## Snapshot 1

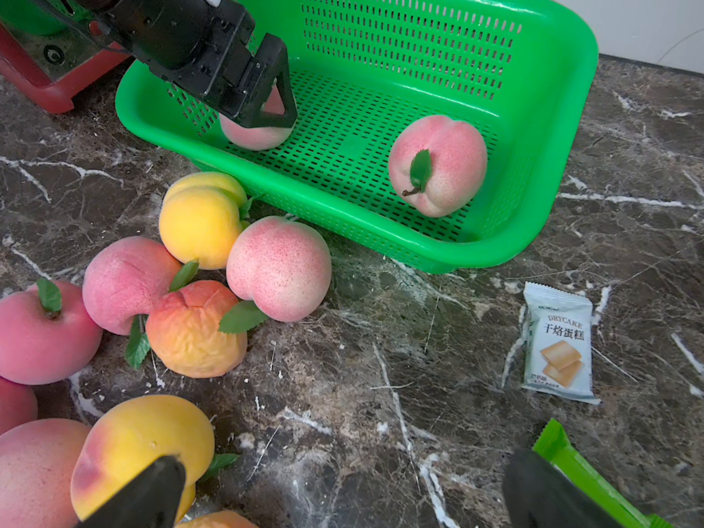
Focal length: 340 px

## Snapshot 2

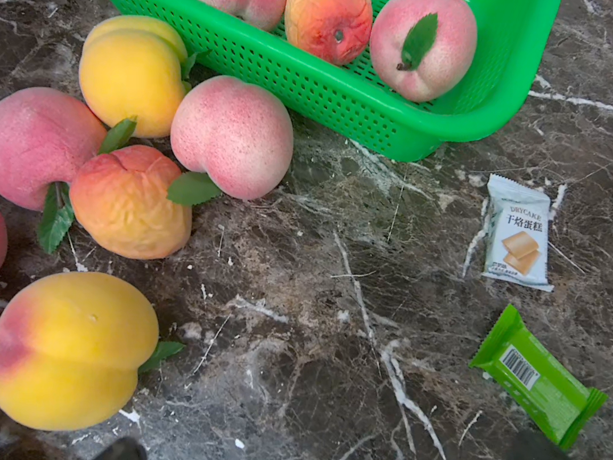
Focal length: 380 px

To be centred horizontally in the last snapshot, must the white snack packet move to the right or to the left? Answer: left
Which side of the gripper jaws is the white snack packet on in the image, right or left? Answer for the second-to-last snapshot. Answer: right
